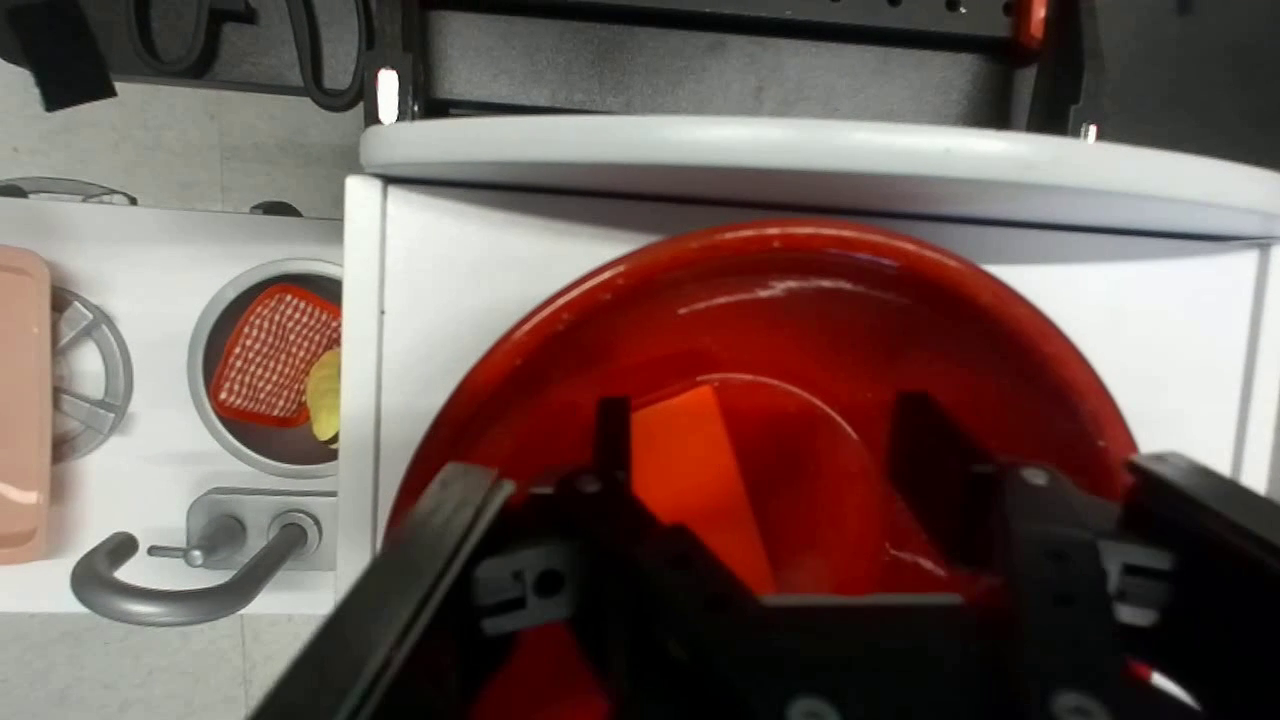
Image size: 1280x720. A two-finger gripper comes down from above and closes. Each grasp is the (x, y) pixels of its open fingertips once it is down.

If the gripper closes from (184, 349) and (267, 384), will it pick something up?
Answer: Yes

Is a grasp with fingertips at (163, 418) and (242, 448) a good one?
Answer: No

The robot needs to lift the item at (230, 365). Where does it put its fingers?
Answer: [[192, 354], [263, 374]]

